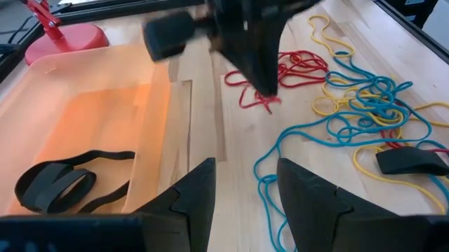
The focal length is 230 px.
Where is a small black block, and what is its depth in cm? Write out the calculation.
Location: (404, 160)
Edge pixels: (412, 147), (412, 173)
Size in pixels = 173 - 147 = 26 px
Physical size ≈ 2.4 cm
Depth = focal length * physical size / size in pixels = 230 * 2.4 / 26 = 21.2 cm
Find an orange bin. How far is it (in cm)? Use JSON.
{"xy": [85, 104], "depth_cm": 34.3}
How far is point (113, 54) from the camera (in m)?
0.324
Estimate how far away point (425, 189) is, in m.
0.208
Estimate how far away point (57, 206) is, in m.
0.222
